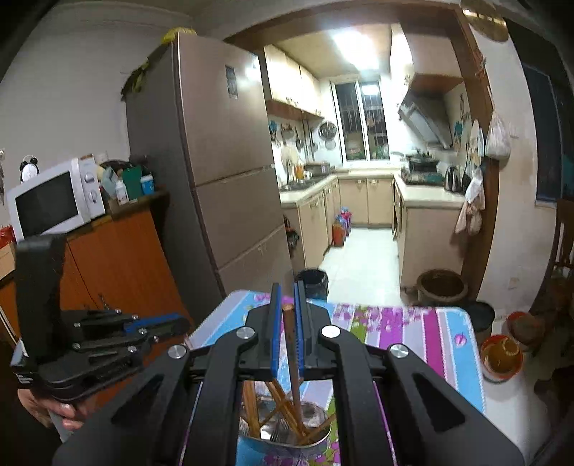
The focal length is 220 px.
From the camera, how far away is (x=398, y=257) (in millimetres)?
2189

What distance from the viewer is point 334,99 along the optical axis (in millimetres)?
2888

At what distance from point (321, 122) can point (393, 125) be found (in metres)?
1.121

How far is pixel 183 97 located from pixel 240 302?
0.784 m

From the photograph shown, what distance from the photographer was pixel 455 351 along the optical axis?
1.170ft

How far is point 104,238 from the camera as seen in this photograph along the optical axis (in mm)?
633

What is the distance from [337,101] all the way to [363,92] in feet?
1.543

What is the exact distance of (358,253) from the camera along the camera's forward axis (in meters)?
2.457

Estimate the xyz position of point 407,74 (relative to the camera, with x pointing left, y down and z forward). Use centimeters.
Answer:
(-91.4, -124.9, 116.1)

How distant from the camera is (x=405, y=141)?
2675 millimetres

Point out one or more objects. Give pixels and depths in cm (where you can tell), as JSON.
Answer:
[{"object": "microwave", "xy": [50, 201]}, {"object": "steel utensil holder", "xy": [316, 434]}, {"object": "orange cabinet", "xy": [118, 258], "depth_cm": 69.1}, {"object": "tall fridge", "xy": [216, 161], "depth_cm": 83.3}]

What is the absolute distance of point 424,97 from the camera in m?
1.420

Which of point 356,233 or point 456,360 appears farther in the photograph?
point 356,233

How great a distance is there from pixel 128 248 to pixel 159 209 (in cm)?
29.3

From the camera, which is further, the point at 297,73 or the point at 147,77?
the point at 297,73

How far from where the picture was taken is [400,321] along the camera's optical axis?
0.507 metres

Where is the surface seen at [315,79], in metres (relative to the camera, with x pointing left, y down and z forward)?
(-0.397, -2.326, 2.621)

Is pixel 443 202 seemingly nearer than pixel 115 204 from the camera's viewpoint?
No
